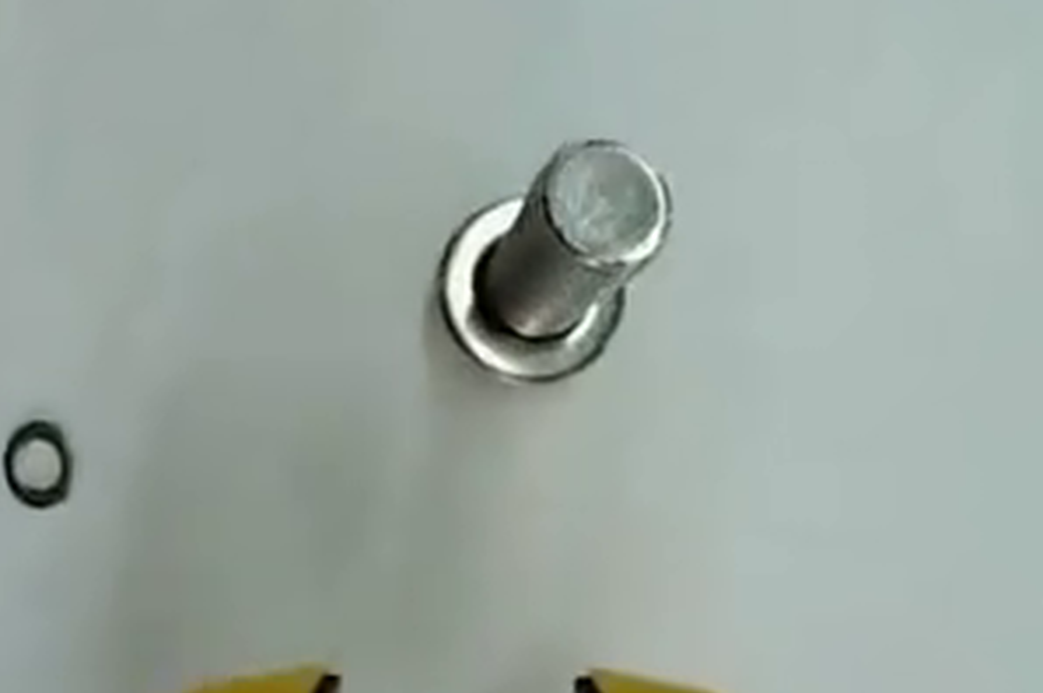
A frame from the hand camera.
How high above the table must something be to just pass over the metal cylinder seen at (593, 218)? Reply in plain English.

Its top is 6.6 centimeters up.

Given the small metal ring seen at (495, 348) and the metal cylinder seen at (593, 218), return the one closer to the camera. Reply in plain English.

That would be the metal cylinder.

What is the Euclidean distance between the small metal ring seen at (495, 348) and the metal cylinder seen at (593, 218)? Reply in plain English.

approx 5.1 centimeters

